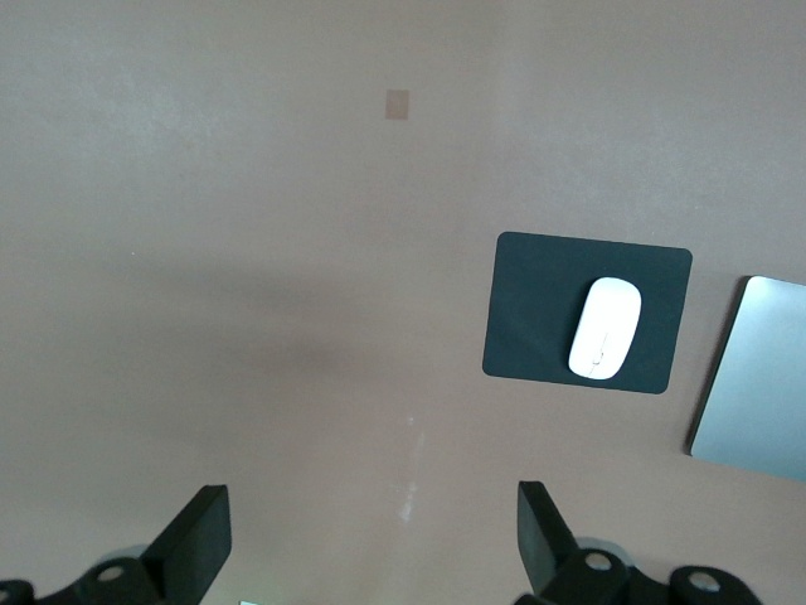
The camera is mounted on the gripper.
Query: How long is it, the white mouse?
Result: approximately 4.4 inches
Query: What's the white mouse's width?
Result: approximately 2.3 inches
